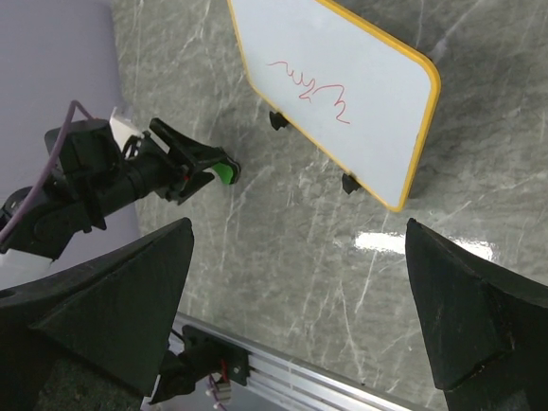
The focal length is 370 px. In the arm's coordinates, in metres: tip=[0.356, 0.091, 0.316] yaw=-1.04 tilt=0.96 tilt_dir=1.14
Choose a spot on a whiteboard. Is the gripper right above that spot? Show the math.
Whiteboard: at (356, 89)
Where the gripper would land: (496, 168)
Offset right in the picture ≈ -0.096 m
Offset up in the picture ≈ 0.076 m
Picture right, in the arm's axes = (cos(yaw), sin(yaw)) = (cos(-1.04), sin(-1.04)) = (0.506, -0.862)
Picture up, in the arm's axes = (-sin(yaw), cos(yaw)) = (0.862, 0.506)
Move = offset right × picture right + offset up × picture up = -0.096 × (0.506, -0.862) + 0.076 × (0.862, 0.506) = (0.017, 0.121) m
New position = tip + move = (0.356, 0.091) + (0.017, 0.121) = (0.373, 0.212) m
Distance to move = √(0.017² + 0.121²) = 0.122 m
Lined up (within 0.02 m)? 0.122 ≥ 0.02, so no
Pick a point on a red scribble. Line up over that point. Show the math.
Red scribble: at (306, 96)
Where the gripper would land: (496, 168)
Offset right in the picture ≈ -0.189 m
Offset up in the picture ≈ 0.079 m
Picture right, in the arm's axes = (cos(yaw), sin(yaw)) = (cos(-1.04), sin(-1.04)) = (0.506, -0.862)
Picture up, in the arm's axes = (-sin(yaw), cos(yaw)) = (0.862, 0.506)
Move = offset right × picture right + offset up × picture up = -0.189 × (0.506, -0.862) + 0.079 × (0.862, 0.506) = (-0.028, 0.203) m
New position = tip + move = (0.356, 0.091) + (-0.028, 0.203) = (0.328, 0.294) m
Distance to move = √((-0.028)² + 0.203²) = 0.205 m
Lined up before the move (within 0.02 m)? 0.205 ≥ 0.02, so no
